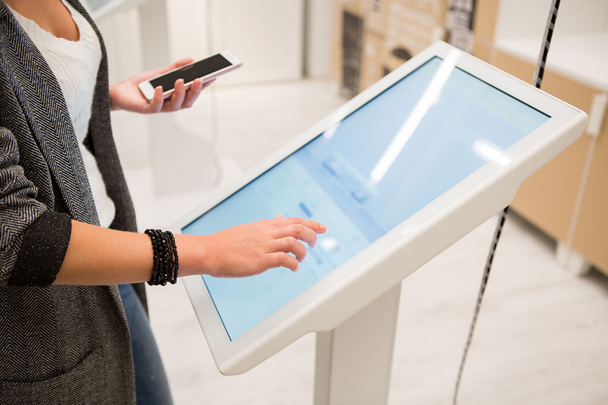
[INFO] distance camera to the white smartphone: 105.7 cm
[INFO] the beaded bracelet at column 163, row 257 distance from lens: 75.2 cm
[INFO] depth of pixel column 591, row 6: 139.7 cm
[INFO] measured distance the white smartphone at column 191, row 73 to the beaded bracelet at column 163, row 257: 38.5 cm
